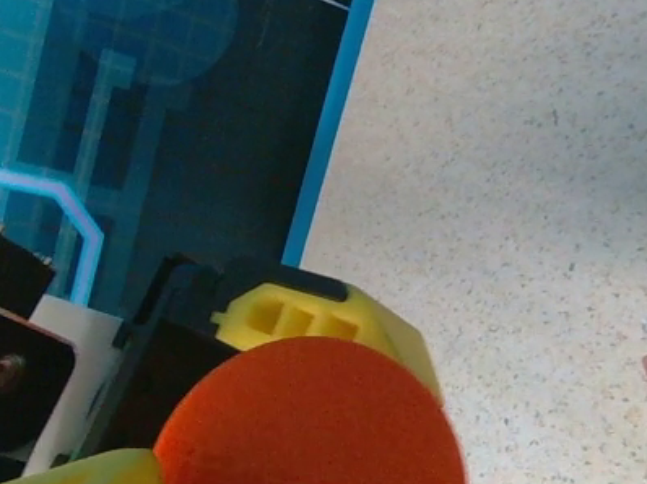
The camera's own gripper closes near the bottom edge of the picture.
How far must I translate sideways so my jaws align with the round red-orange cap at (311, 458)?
That's 0.6 inches left.
